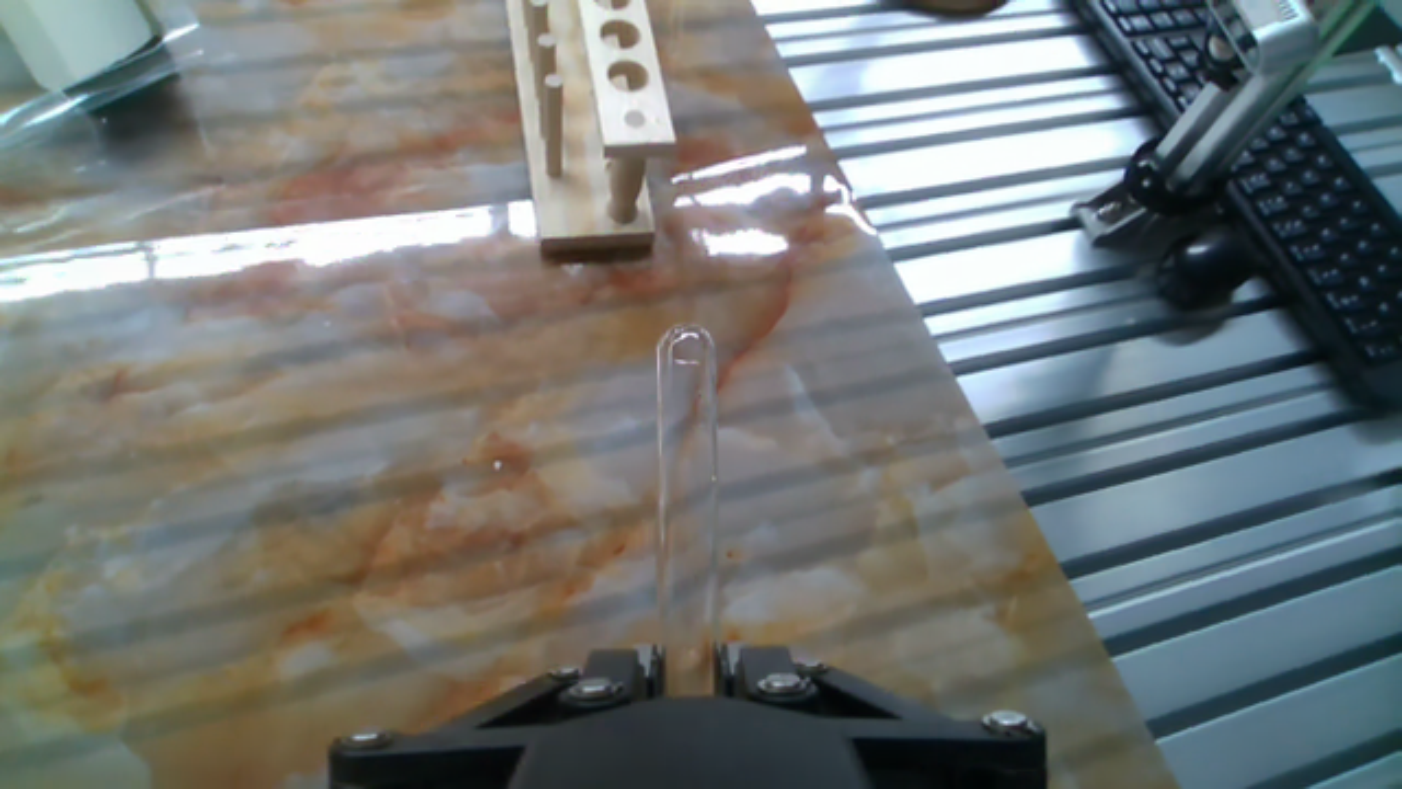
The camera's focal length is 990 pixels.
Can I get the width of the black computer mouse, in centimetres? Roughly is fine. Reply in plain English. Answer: Measured across, the black computer mouse comes to 6 cm.
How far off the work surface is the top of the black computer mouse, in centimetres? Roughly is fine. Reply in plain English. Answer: The top of the black computer mouse is 3 cm above the work surface.
